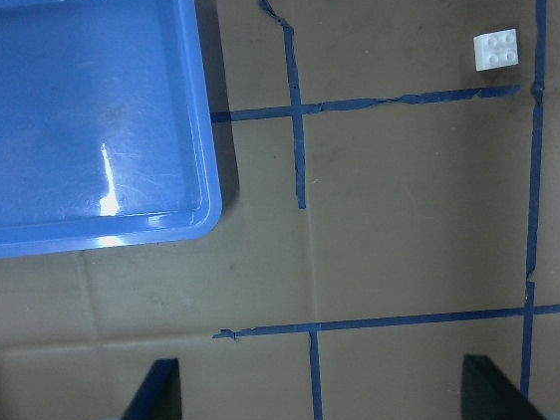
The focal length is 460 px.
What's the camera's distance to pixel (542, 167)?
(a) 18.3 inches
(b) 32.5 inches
(a)
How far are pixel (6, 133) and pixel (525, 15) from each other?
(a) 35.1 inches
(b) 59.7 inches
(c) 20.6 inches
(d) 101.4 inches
(c)
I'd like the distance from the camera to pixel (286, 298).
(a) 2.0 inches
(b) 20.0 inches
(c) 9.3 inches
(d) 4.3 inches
(b)
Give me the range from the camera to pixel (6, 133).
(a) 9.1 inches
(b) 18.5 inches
(b)
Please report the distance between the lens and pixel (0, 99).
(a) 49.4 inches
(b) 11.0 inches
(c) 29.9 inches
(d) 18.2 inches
(d)
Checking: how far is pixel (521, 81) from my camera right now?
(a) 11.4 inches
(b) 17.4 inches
(b)
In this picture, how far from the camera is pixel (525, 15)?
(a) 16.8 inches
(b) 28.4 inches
(a)
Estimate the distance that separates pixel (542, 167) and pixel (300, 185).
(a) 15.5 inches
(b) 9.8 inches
(b)
